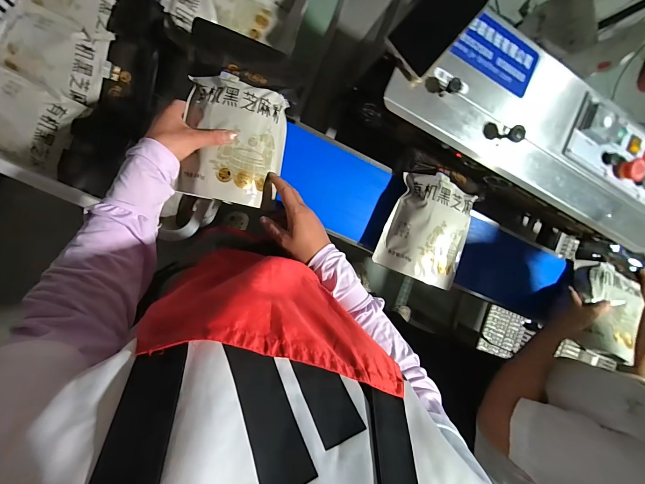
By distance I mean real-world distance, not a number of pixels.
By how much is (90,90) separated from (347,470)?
64.8cm

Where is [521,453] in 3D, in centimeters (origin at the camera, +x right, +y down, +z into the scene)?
(29.5, 31.4, 46.5)

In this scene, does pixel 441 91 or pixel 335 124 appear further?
pixel 335 124

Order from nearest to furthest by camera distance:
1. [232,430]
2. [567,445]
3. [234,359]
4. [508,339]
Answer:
[232,430]
[234,359]
[567,445]
[508,339]

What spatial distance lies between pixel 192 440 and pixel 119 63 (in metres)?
0.599

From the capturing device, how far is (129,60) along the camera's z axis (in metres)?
0.521

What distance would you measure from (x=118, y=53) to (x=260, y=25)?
238 millimetres

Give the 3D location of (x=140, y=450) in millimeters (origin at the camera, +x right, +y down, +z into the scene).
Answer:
(-90, 103, 156)

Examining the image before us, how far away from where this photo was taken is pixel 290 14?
560mm

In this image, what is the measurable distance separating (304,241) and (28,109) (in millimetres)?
486

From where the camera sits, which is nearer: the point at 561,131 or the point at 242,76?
the point at 242,76

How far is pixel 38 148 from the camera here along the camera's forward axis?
50.5 cm

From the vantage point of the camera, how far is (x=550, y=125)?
0.551 m

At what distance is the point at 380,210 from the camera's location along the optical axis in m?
0.553

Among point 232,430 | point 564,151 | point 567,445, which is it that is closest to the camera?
point 232,430

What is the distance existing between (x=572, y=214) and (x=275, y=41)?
2.036ft

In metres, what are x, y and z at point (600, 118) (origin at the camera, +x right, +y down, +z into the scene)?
(0.445, -0.198, 0.503)

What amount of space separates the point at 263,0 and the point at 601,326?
2.871ft

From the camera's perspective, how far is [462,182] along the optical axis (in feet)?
1.795

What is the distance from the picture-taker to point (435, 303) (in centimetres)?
148.8

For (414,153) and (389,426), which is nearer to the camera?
(389,426)

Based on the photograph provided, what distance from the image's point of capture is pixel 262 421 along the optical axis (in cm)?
19.1

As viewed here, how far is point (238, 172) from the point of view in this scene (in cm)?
44.5
